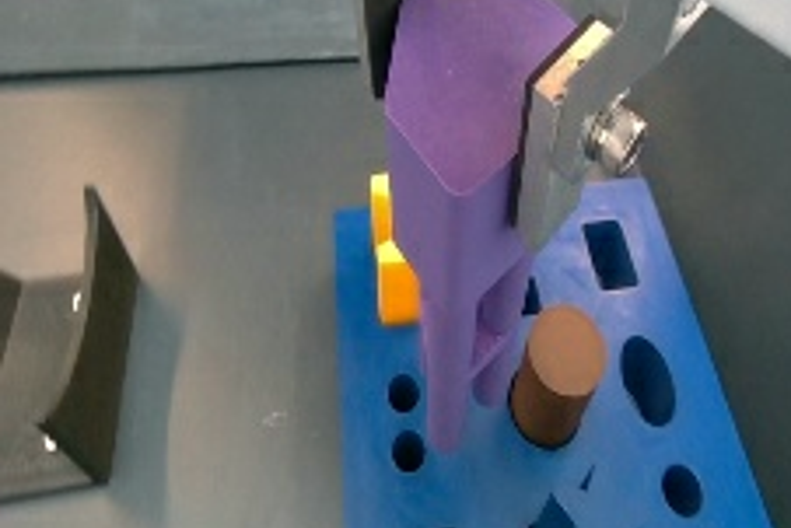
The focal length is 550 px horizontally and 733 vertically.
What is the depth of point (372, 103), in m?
0.50
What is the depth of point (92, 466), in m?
0.32
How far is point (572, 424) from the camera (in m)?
0.30
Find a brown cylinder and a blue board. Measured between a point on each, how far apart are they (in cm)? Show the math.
Brown cylinder: pixel (565, 361), depth ≈ 27.9 cm
Blue board: pixel (659, 487), depth ≈ 30.4 cm
Gap in the image plane ≈ 8.2 cm
Depth gap = 30.4 − 27.9 = 2.5 cm
Distance = √(gap in the image plane² + depth gap²) = √(8.2² + 2.5²) = 8.6 cm
